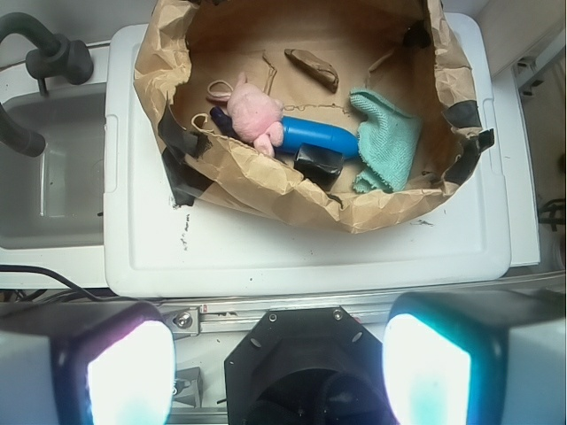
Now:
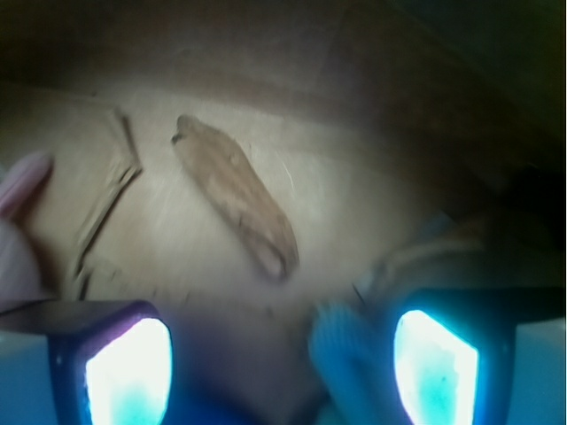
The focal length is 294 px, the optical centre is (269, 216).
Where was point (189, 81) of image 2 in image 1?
[283, 37]
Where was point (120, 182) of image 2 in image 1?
[271, 74]
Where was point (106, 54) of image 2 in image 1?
[253, 35]
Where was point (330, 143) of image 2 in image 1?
[335, 45]
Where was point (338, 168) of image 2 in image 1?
[341, 52]
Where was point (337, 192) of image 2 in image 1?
[343, 59]
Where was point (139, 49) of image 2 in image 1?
[265, 30]
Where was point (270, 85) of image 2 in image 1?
[310, 30]
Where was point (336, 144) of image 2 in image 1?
[338, 44]
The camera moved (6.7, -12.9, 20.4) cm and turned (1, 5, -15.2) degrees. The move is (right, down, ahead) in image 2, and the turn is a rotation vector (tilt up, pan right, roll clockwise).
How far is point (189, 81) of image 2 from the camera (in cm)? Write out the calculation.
Same point in image 1: (283, 37)
Lens distortion: too large to triangulate
Depth by eye ≈ 10.5 cm
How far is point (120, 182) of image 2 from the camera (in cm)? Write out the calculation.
Same point in image 1: (271, 74)
Lens distortion: small
Corrected for the turn = (271, 74) rotated by (-1, -5, 15.2) degrees = (282, 83)
Disparity in x = 282 − 120 = 162 px
Pixels from centre = 282 − 269 = 13 px
Depth = (focal length × move right − pixels from centre × move ahead) ÷ disparity = (294 × 6.7 − 13 × 20.4) ÷ 162 = (1969.8 − 265.2) ÷ 162 = 1704.6 ÷ 162 = 10.5 cm
